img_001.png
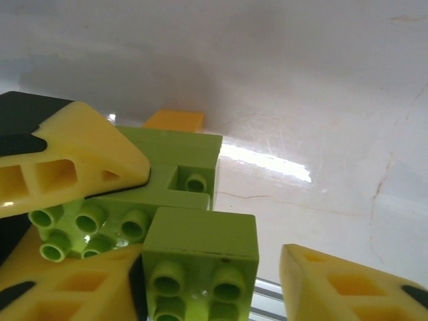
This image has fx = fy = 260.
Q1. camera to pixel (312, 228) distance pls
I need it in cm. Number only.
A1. 21.0

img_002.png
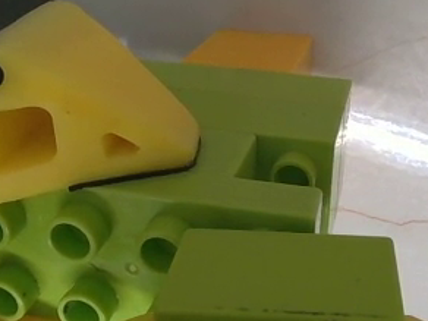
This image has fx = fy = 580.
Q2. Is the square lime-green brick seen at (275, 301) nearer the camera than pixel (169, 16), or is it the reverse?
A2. square lime-green brick seen at (275, 301)

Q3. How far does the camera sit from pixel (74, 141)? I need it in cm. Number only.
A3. 9.3

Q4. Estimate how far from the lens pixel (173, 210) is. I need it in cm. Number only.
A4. 9.4

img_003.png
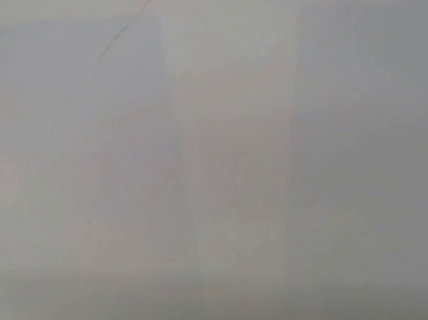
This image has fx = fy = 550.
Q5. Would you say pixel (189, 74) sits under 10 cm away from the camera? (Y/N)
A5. N.

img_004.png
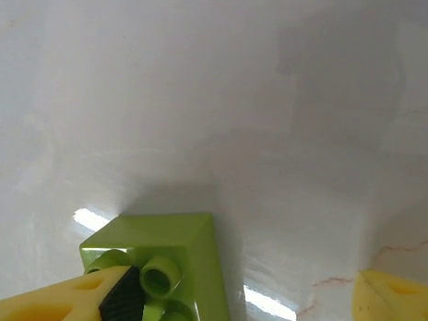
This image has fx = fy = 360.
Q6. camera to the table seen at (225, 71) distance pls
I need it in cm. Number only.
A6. 9.2

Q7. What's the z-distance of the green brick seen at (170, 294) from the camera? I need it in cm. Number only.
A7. 8.7

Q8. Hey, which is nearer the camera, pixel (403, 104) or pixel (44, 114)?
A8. pixel (403, 104)

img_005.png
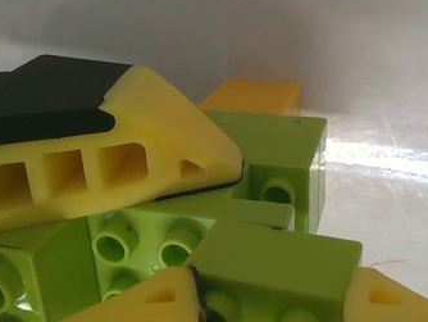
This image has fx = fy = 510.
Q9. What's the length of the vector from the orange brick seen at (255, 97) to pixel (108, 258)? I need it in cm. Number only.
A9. 9.1

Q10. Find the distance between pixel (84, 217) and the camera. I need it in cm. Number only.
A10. 11.9

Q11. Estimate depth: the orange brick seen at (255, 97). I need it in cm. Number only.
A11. 18.8

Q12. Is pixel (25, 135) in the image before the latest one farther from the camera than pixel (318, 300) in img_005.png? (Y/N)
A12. Y.

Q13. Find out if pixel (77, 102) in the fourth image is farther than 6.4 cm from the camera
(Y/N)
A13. Y.

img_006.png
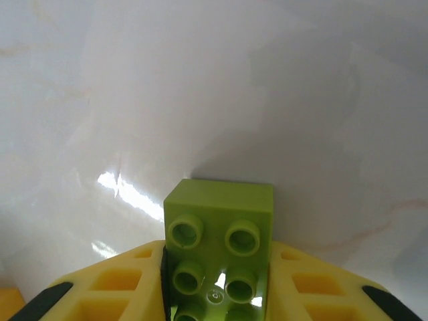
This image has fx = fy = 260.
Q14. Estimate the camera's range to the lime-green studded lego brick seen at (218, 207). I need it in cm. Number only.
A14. 7.3

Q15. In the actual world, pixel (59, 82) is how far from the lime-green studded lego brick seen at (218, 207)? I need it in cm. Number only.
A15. 7.6

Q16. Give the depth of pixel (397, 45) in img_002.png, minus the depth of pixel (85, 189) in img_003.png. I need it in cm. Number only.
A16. -3.2

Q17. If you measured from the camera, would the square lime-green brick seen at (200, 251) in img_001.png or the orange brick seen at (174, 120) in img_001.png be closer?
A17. square lime-green brick

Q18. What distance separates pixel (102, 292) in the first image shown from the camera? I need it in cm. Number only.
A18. 6.0

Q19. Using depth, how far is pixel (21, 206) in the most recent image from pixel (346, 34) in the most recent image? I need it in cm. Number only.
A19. 14.9

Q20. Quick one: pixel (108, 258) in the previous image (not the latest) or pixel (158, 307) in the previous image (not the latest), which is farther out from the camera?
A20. pixel (108, 258) in the previous image (not the latest)

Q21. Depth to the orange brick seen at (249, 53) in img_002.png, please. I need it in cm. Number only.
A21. 17.1

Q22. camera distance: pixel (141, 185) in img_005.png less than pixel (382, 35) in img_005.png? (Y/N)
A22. Y.

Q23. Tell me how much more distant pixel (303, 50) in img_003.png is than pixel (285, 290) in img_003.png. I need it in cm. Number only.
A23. 7.7

